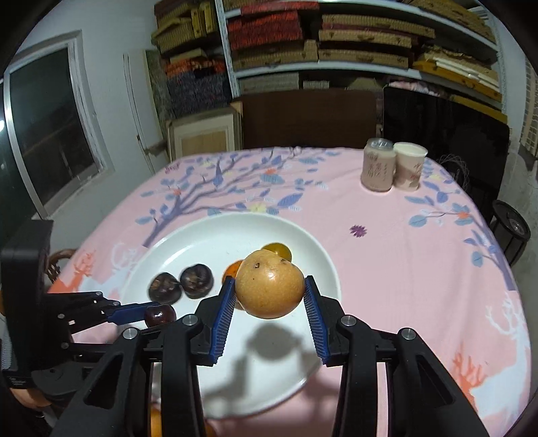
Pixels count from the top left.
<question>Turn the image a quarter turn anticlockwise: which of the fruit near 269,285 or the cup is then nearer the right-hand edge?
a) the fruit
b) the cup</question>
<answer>a) the fruit</answer>
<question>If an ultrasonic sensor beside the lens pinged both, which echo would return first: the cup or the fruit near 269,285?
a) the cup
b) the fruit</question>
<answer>b) the fruit</answer>
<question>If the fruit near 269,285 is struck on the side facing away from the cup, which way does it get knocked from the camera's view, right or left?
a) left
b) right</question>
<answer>b) right</answer>
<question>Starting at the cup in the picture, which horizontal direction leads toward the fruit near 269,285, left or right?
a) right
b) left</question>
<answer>b) left</answer>
